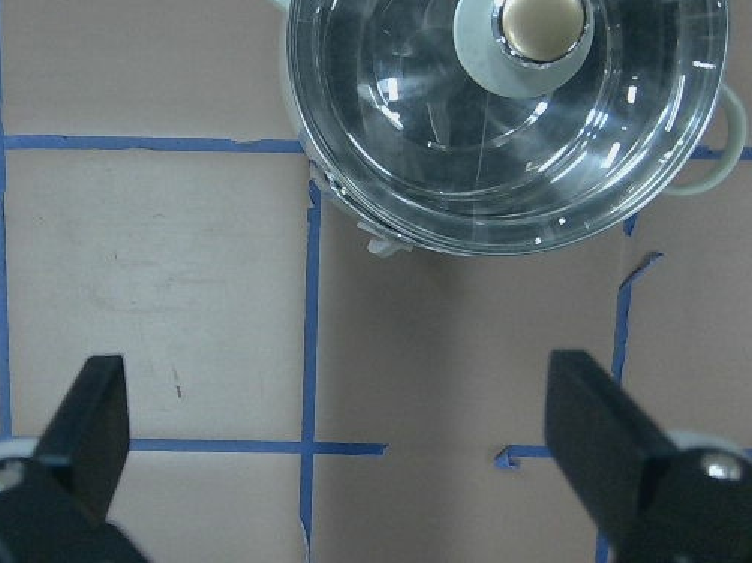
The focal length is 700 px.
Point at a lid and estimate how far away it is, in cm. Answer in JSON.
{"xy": [507, 27], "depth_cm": 32.3}
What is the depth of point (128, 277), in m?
0.53
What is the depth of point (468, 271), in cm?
53.1
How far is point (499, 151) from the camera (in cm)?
46.4
